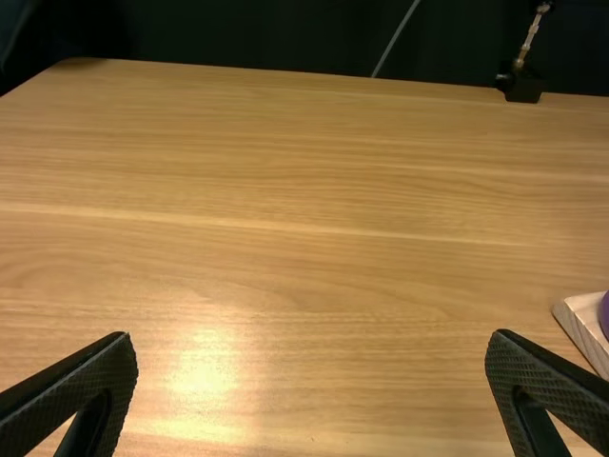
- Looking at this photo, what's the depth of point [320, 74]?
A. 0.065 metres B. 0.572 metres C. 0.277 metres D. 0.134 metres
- B.
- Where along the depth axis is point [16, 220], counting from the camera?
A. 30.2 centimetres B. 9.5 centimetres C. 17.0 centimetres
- A.
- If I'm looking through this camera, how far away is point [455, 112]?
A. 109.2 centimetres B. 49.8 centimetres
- B.
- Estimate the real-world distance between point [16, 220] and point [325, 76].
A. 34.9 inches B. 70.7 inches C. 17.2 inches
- C.
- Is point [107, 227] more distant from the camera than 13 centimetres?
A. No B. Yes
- B.
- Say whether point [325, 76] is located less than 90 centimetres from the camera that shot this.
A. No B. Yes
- B.
